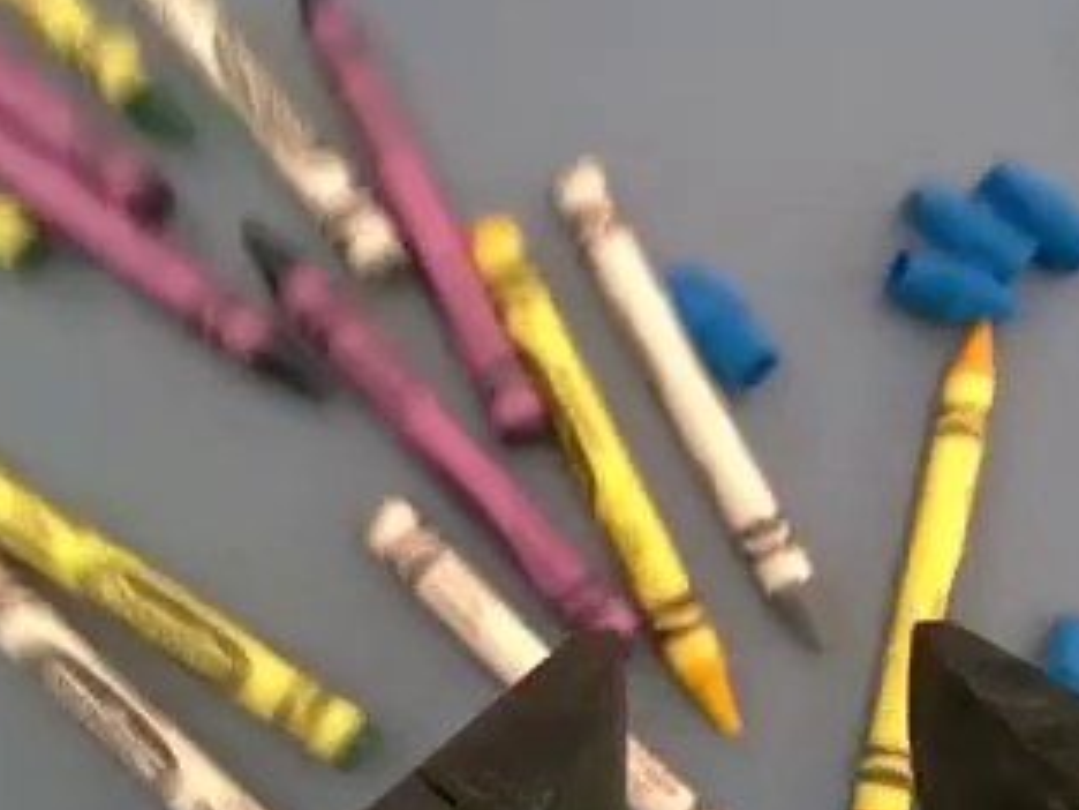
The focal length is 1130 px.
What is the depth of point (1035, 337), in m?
0.207
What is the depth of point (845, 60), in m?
0.211
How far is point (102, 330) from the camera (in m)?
0.175
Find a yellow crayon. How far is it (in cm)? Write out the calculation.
Location: (596, 448)
Opposite edges: (482, 219), (736, 735)
Span in pixels = √((736 - 482)² + (735 - 219)²) = 575 px
Real span ≈ 9.4 cm
Distance from the camera = focal length · real span / span in pixels = 1130 · 9.4 / 575 = 18.5 cm
